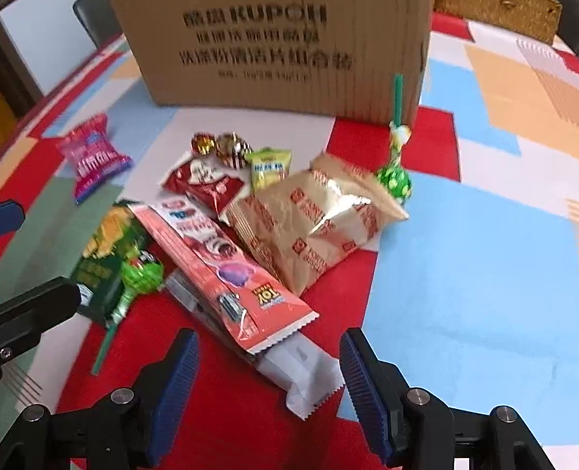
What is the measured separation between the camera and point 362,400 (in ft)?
0.29

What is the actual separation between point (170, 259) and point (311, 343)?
93mm

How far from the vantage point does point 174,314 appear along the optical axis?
6.39 inches

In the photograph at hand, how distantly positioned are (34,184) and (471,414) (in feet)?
1.22

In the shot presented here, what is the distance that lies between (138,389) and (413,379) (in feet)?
0.39

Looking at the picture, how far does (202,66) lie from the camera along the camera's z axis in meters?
0.22

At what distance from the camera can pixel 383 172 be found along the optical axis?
17.4 cm

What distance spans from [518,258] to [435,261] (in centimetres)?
6.0

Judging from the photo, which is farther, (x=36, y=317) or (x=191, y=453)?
(x=191, y=453)

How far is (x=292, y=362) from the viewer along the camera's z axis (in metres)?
0.13

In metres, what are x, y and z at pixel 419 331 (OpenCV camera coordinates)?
(0.065, 0.047, 0.145)

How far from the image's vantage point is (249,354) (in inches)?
5.24

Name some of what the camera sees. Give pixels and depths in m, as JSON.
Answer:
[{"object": "tan bag", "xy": [317, 224], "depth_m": 0.149}, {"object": "white wrapper", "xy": [301, 374], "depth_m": 0.125}, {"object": "cardboard box", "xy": [281, 27], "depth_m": 0.175}, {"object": "green lollipop", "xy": [141, 278], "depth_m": 0.154}, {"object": "pink packet", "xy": [94, 156], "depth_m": 0.216}, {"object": "dark green cracker packet", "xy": [104, 265], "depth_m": 0.170}]

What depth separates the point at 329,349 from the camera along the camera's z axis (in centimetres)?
14.6

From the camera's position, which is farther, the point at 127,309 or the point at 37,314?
the point at 127,309

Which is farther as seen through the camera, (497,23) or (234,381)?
(497,23)

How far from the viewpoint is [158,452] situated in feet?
0.21

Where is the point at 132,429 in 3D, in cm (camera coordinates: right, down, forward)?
(-3.9, 4.9, 6.3)
